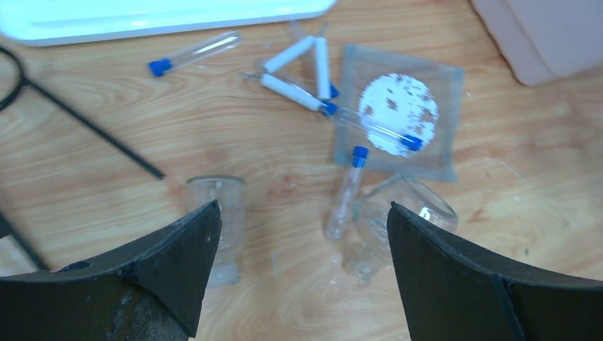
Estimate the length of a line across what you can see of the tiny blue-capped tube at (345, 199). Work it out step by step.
Real span ≈ 8.6 cm
Opposite edges: (332, 239), (363, 146)
Span in pixels = √((363 - 332)² + (239 - 146)²) = 98 px
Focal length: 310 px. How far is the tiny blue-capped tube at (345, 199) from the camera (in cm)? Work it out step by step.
Distance = focal length × real span / span in pixels = 310 × 8.6 / 98 = 27.2 cm
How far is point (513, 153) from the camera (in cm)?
32.8
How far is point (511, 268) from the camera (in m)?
0.076
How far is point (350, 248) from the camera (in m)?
0.277
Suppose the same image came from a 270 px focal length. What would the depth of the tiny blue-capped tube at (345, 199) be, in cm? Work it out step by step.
Distance = focal length × real span / span in pixels = 270 × 8.6 / 98 = 23.7 cm
